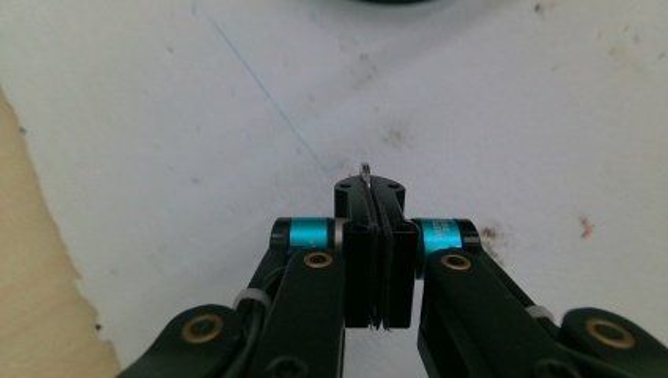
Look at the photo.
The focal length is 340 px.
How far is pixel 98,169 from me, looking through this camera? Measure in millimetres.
Approx. 191 mm.
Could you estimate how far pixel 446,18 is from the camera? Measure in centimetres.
Approx. 21.3 cm.
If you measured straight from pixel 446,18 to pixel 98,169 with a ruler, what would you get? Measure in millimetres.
Approx. 226 mm.
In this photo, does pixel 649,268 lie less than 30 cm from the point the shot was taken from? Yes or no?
Yes.
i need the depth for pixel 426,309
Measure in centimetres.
Approx. 7.6 cm.
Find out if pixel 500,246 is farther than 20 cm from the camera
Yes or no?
No.
